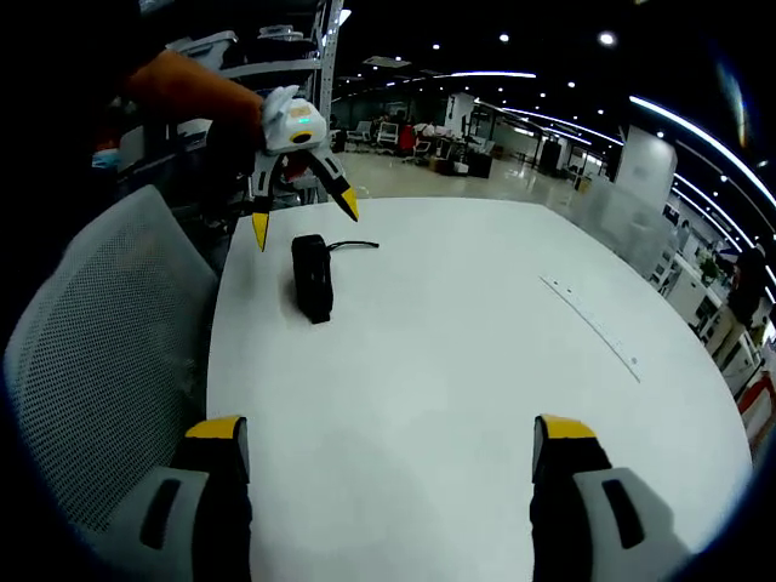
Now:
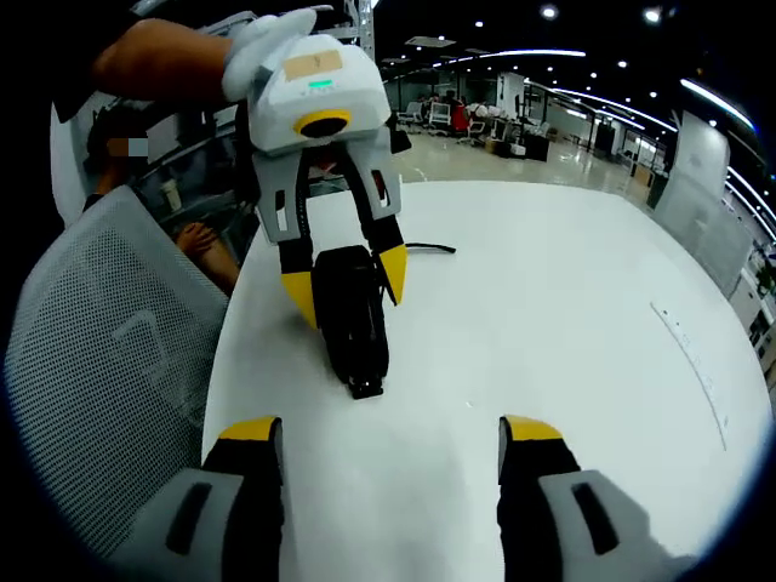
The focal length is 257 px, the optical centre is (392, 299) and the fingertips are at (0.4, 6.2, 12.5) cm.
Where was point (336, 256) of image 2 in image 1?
[304, 238]
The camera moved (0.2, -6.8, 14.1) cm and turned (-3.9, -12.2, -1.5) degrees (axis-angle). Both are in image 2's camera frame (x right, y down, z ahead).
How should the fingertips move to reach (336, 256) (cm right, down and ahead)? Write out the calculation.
Same point in image 1: (304, 238)
Lens distortion: too large to triangulate
Depth: about 17.3 cm
Right of the camera = (x - centre x) * depth / focal length = (336 - 392) * 17.3 / 257 = -3.8 cm
Down from the camera = (y - centre y) * depth / focal length = (256 - 299) * 17.3 / 257 = -2.9 cm
Offset = (right, down, depth) - fingertips = (-3.8, -2.9, 17.3) - (0.4, 6.2, 12.5) = (-4.2, -9.1, 4.8) cm
Is that point where the fingertips would close? no
